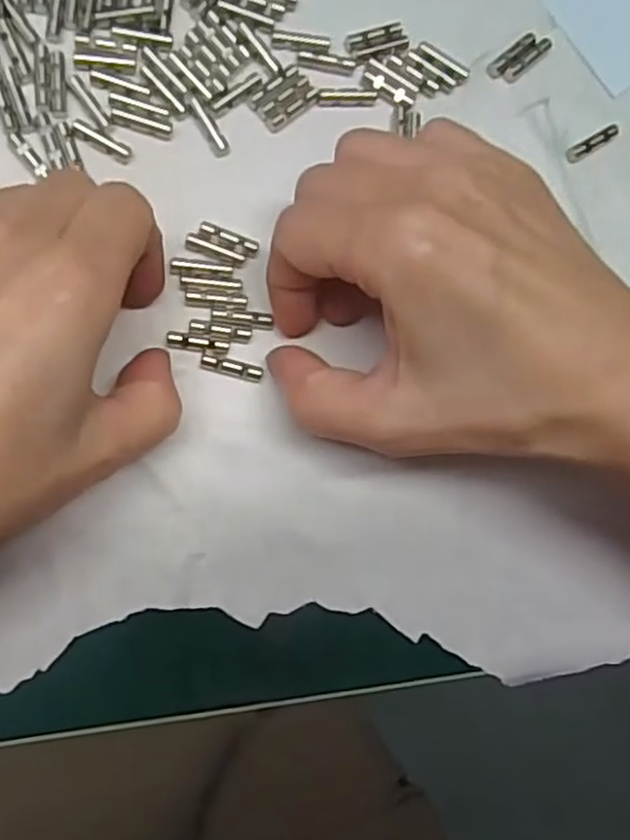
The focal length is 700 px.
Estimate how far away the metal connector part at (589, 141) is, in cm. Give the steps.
Opposite edges: (566, 158), (619, 127)
Physical size ~ 2.2 cm
Size in the image = sqrt((619 - 566)**2 + (158 - 127)**2) = 61 px
Depth = focal length * physical size / size in the image = 700 * 2.2 / 61 = 25.2 cm
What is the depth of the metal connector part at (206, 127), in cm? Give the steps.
Opposite edges: (189, 95), (226, 154)
Physical size ~ 2.3 cm
Size in the image = sqrt((226 - 189)**2 + (154 - 95)**2) = 70 px
Depth = focal length * physical size / size in the image = 700 * 2.3 / 70 = 23.0 cm
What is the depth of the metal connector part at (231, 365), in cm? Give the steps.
Opposite edges: (200, 359), (263, 376)
Physical size ~ 2.1 cm
Size in the image = sqrt((263 - 200)**2 + (376 - 359)**2) = 65 px
Depth = focal length * physical size / size in the image = 700 * 2.1 / 65 = 22.6 cm
